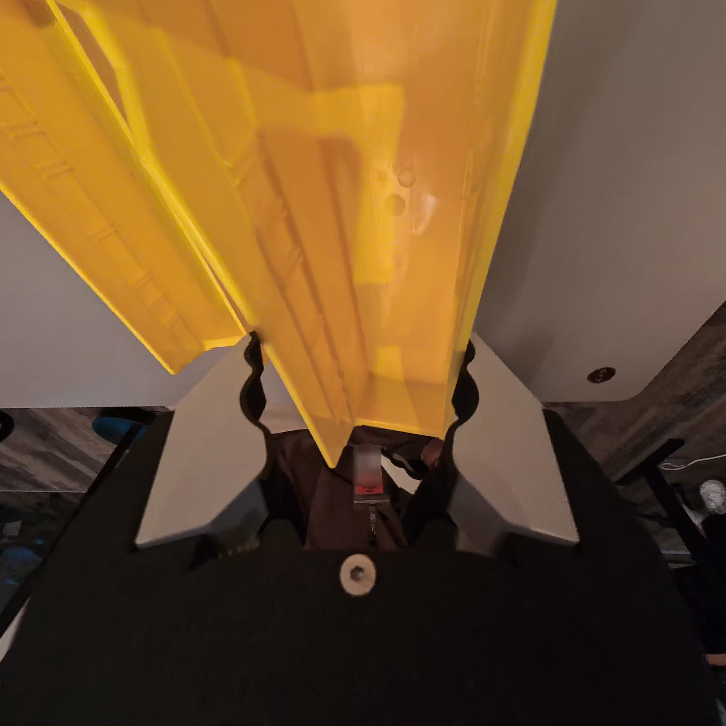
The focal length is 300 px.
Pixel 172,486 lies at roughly 3 inches from the camera.
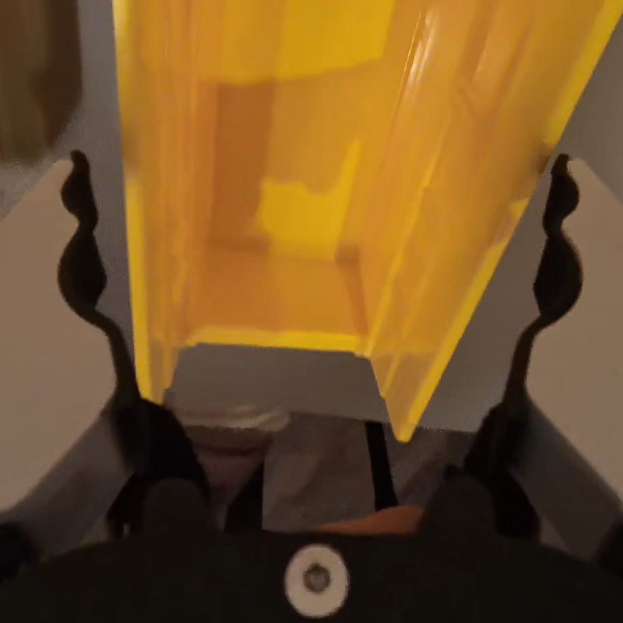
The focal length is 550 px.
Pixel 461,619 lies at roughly 2 inches from the camera.
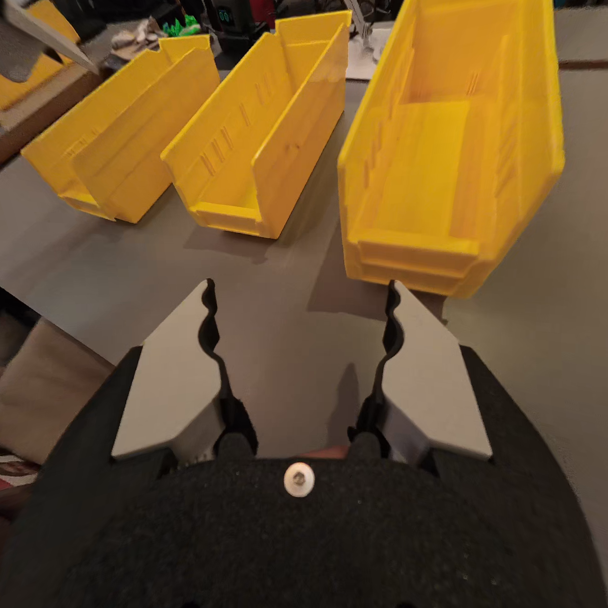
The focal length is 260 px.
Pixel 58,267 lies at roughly 14 inches from the camera.
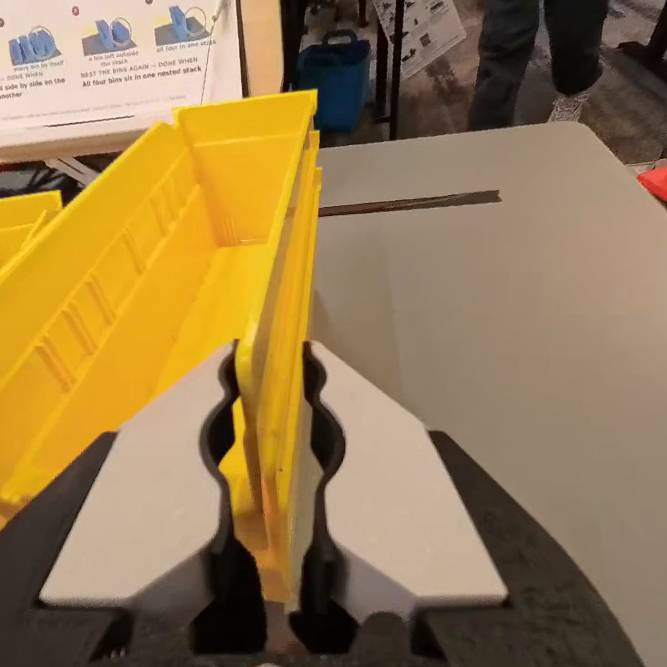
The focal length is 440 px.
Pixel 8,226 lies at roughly 15 inches from the camera.
